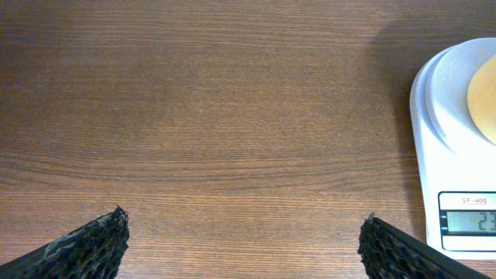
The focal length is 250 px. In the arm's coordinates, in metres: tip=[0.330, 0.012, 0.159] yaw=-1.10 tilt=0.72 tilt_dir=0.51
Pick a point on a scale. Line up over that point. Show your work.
Scale: pixel (455, 150)
Spot straight below the gripper: (252, 215)
Gap right in the image ≈ 0.196 m
Gap up in the image ≈ 0.063 m
Image right, in the arm's axes = (cos(yaw), sin(yaw)) = (cos(-1.10), sin(-1.10)) = (0.454, -0.891)
Image up, in the arm's axes = (-sin(yaw), cos(yaw)) = (0.891, 0.454)
Move = gap right × image right + gap up × image up = 0.196 × (0.454, -0.891) + 0.063 × (0.891, 0.454) = (0.145, -0.146) m
Target = tip + move = (0.330, 0.012) + (0.145, -0.146) = (0.475, -0.134) m
Length of the move = √(0.145² + (-0.146)²) = 0.206 m
Lined up already (within 0.02 m)? 0.206 ≥ 0.02, so no
